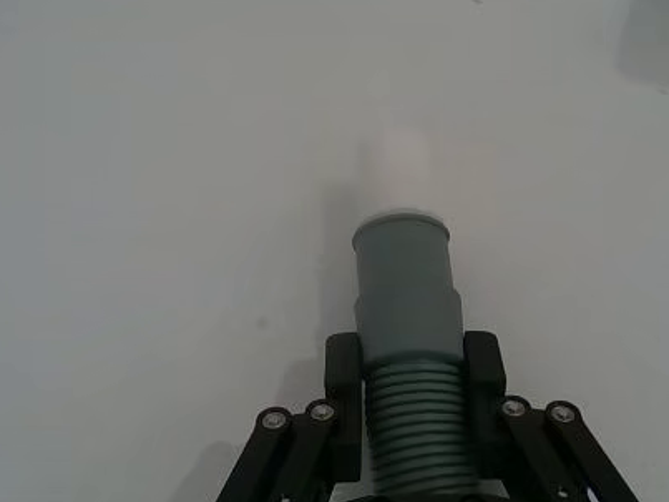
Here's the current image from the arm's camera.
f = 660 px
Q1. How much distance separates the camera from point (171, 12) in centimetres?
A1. Around 27.4 cm

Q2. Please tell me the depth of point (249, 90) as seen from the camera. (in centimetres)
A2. Around 24.3 cm

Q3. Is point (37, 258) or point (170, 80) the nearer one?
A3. Point (37, 258)

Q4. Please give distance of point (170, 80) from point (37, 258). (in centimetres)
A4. Around 8.2 cm

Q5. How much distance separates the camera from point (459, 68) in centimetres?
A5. Around 22.9 cm

